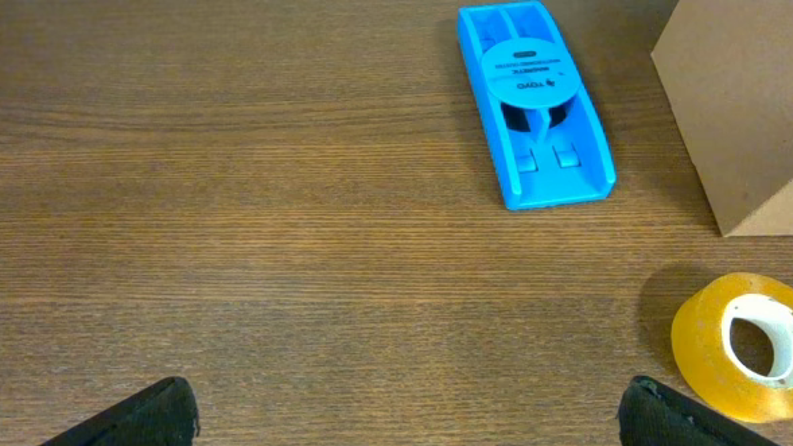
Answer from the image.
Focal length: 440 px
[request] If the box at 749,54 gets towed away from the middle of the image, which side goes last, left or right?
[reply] Left
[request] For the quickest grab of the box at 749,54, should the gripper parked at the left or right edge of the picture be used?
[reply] Right
